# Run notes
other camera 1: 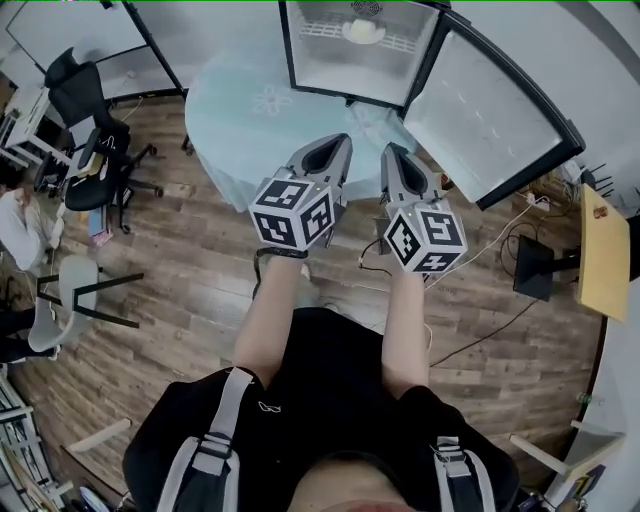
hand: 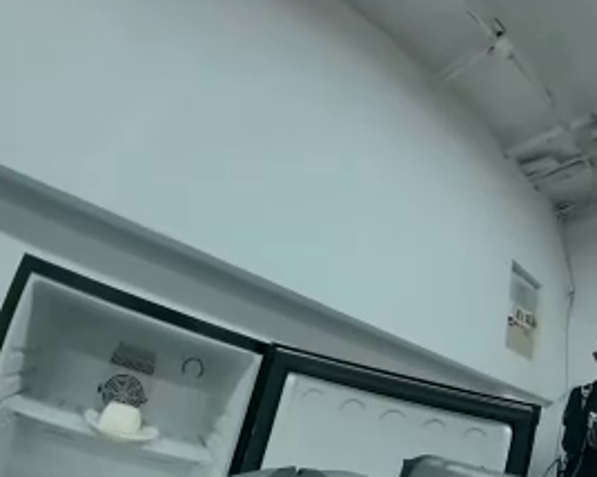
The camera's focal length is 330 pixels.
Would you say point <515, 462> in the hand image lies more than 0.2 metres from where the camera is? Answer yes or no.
Yes

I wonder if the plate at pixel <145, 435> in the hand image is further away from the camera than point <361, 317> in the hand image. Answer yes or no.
No

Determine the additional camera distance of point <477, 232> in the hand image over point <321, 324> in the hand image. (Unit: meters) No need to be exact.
0.5

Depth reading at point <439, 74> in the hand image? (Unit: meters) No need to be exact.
1.9

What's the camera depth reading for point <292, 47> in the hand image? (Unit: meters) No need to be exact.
1.4

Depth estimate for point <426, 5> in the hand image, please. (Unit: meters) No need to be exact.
1.6

